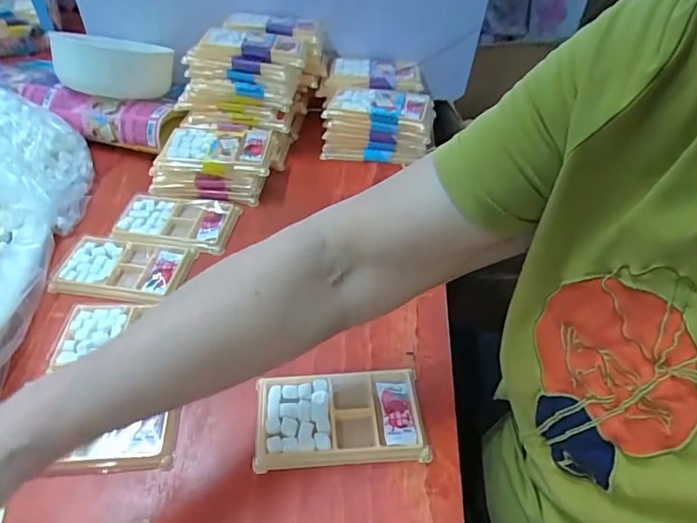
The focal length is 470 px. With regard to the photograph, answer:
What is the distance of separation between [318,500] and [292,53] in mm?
512

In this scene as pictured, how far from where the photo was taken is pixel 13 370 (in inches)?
16.68

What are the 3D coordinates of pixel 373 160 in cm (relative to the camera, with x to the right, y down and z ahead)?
(3.4, -14.1, 66.5)

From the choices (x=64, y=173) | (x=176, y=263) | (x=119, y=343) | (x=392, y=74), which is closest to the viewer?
(x=119, y=343)

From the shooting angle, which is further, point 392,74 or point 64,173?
point 392,74

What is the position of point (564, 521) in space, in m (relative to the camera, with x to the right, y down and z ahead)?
(0.143, 0.173, 0.325)

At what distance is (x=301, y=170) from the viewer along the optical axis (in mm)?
632

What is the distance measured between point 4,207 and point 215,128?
26.9 centimetres

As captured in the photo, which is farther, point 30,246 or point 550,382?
point 30,246

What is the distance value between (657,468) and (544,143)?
175 millimetres

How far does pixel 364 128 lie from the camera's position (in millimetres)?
637

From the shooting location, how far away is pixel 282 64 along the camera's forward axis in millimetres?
593

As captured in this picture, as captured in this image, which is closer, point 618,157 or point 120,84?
point 618,157

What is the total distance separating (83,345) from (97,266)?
0.348 feet

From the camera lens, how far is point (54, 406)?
0.790ft

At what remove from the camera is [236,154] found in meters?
0.57

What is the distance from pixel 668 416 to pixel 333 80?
0.60 metres

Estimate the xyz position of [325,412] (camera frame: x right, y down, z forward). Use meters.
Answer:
(-0.020, 0.124, 0.390)

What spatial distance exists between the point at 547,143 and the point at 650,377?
0.13 m

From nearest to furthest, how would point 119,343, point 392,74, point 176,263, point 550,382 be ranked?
point 119,343
point 550,382
point 176,263
point 392,74

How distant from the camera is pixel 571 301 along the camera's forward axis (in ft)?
0.91

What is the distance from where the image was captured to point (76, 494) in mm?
352

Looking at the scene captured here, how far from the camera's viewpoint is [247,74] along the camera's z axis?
598 mm
